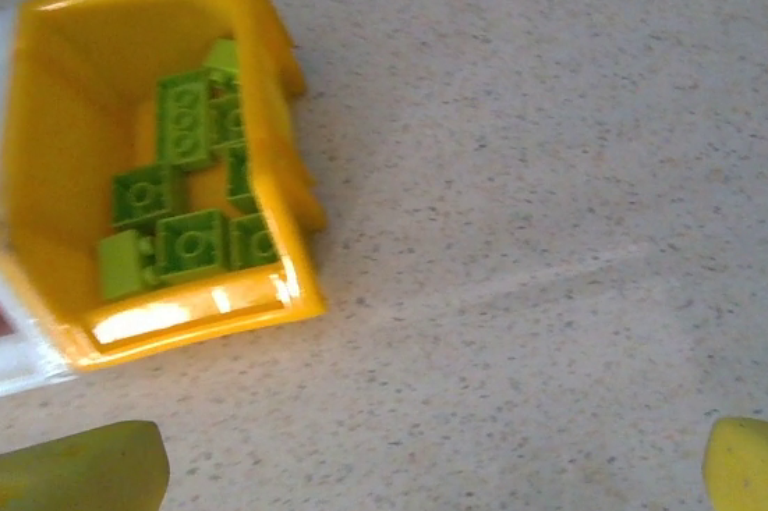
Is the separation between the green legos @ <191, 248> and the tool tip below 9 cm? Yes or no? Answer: No.
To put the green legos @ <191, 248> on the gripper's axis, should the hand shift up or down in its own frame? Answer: Down.
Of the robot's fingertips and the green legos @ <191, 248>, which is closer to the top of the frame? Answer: The green legos @ <191, 248>.
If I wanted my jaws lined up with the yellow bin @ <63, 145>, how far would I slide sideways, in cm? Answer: 18.3 cm to the left.
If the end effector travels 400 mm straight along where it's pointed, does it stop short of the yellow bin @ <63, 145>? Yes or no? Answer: No.
